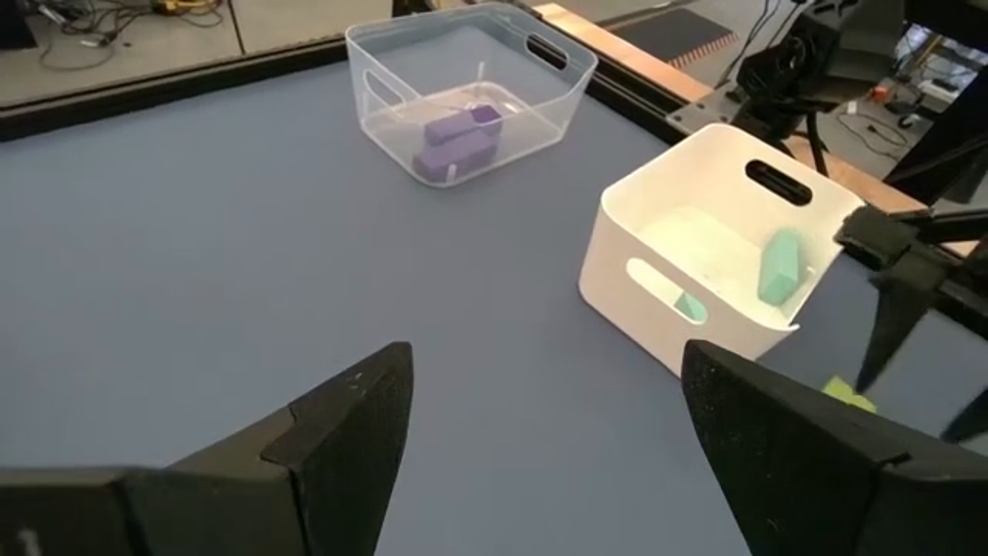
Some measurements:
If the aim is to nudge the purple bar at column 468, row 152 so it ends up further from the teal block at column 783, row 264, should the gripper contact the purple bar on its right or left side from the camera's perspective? Right.
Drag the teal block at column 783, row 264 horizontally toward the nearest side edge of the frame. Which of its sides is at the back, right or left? Left.
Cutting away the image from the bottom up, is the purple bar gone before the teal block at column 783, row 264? No.
